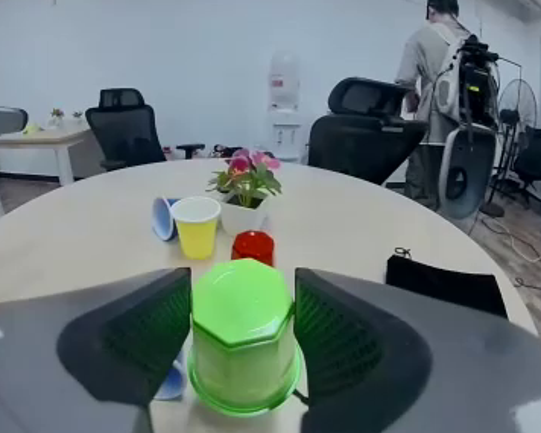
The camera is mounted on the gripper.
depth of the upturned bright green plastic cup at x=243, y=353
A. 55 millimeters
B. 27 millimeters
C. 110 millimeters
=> C. 110 millimeters
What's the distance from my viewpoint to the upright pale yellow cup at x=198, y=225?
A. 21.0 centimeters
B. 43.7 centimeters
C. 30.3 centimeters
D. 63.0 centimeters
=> C. 30.3 centimeters
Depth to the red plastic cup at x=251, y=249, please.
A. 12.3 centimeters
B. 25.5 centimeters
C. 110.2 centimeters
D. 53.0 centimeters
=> B. 25.5 centimeters
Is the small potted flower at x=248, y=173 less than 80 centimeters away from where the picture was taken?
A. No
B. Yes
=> B. Yes
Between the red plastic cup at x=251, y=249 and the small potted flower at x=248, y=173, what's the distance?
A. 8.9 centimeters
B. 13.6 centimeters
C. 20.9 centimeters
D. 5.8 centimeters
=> B. 13.6 centimeters
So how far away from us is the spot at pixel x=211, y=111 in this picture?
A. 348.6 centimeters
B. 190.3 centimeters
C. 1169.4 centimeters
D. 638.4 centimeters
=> B. 190.3 centimeters
